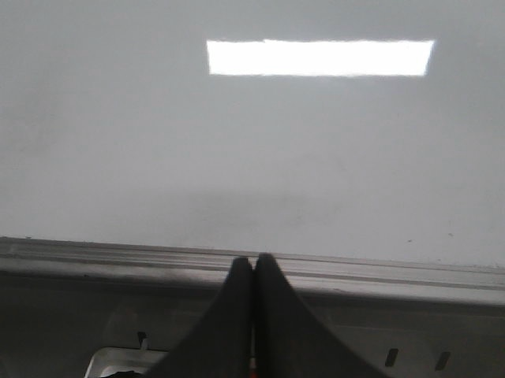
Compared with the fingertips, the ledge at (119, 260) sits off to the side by 7 cm to the left.
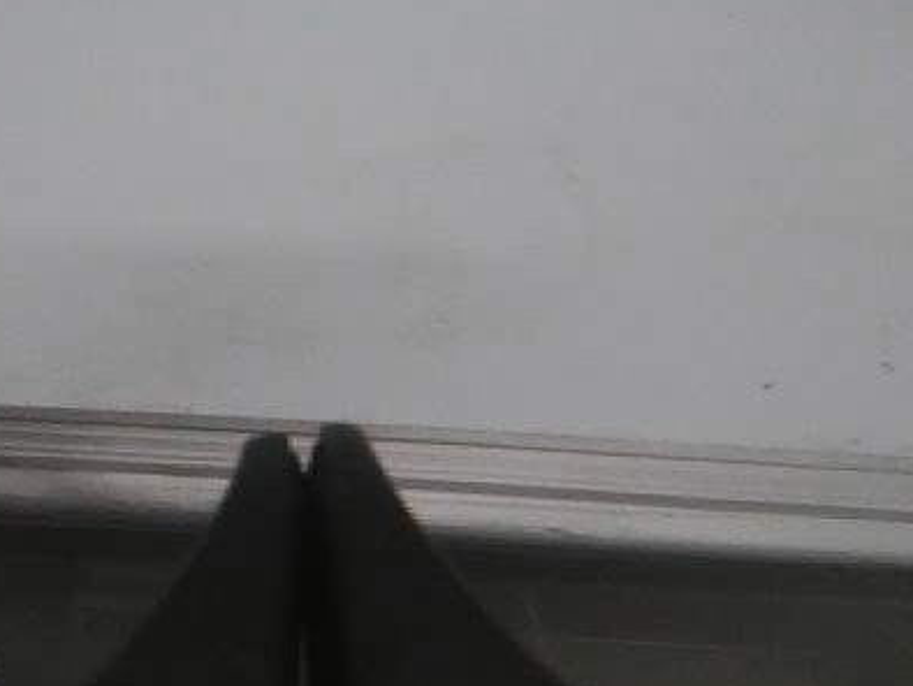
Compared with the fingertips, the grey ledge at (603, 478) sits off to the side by 5 cm to the right.
